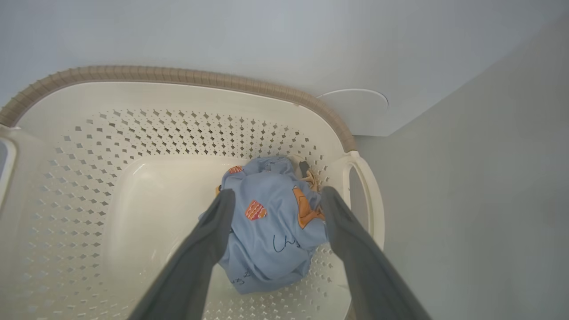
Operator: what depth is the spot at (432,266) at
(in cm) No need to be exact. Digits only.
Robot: 29
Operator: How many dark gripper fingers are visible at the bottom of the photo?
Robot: There are two gripper fingers.
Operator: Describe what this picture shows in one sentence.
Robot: A gripper with dark fingers is held above a cream perforated laundry basket with a crumpled blue cloth item with orange patches inside it.
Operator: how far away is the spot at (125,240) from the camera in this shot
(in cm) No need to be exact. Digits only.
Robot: 26
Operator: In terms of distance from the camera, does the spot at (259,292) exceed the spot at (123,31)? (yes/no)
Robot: Yes.
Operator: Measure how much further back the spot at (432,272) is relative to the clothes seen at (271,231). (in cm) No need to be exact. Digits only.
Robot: 9
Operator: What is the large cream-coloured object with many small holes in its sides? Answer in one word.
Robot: Basket
